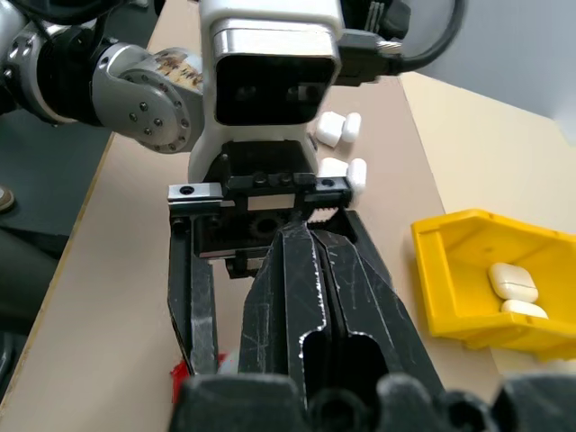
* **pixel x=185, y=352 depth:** 107 mm
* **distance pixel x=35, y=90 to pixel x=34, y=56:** 20 mm
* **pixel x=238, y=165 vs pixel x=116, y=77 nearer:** pixel x=238, y=165
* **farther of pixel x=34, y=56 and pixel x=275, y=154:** pixel x=34, y=56
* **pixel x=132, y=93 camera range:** 205 mm
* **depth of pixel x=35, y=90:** 223 mm
